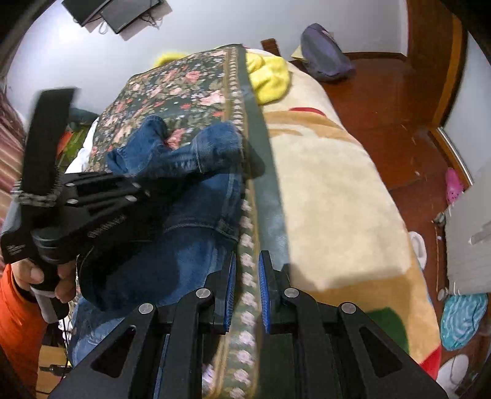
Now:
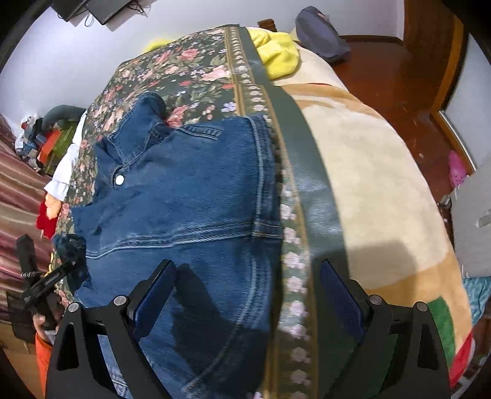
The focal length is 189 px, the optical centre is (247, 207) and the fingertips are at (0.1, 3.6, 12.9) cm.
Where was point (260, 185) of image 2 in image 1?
[227, 197]
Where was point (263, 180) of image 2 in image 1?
[230, 194]
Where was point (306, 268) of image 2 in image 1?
[255, 266]
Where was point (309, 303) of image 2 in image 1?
[257, 296]
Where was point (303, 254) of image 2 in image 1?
[255, 255]
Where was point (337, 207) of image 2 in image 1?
[284, 220]
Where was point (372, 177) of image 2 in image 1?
[322, 197]
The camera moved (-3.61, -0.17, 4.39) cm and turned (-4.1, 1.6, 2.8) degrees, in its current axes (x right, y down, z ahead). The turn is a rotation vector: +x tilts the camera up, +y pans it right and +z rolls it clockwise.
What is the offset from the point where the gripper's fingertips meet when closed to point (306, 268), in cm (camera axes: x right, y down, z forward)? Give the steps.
Match in image 1: (255, 266)
Lens distortion: small
With the camera's turn undone = (255, 266) rotated by (4.1, -1.6, -2.8) degrees = (252, 251)
Disparity in x = 252 − 306 = -54 px
Pixels from centre = 252 − 247 = 5 px
Depth = (focal length × move right − pixels from centre × move ahead) ÷ disparity = (189 × (-3.61) − 5 × 4.39) ÷ (-54) = (-682.29 − 21.95) ÷ (-54) = -704.24 ÷ (-54) = 13.0 cm
Right of the camera ≈ 4.4 cm
Down from the camera ≈ 4.5 cm
Offset = (right, down, depth) − fingertips = (4.4, 4.5, 13.0) − (0.1, 3.6, 12.9) = (4.3, 0.9, 0.1) cm
If I closed now, would that point be between the fingertips? maybe
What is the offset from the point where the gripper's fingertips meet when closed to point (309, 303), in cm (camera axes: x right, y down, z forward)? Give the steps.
Match in image 1: (257, 296)
Lens distortion: too large to triangulate
Depth by eye ≈ 11.5 cm
Right of the camera ≈ 4.4 cm
Down from the camera ≈ 6.8 cm
Offset = (right, down, depth) − fingertips = (4.4, 6.8, 11.5) − (0.1, 3.6, 12.9) = (4.3, 3.2, -1.4) cm
If I closed now, would that point be between the fingertips? no
